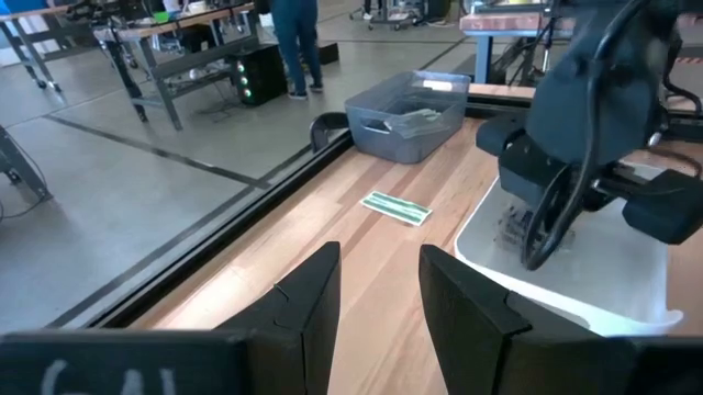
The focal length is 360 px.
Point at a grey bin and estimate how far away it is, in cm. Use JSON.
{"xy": [387, 132], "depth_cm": 52.6}
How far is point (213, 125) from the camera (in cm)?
328.2
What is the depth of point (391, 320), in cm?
31.8
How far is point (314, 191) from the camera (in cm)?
51.3
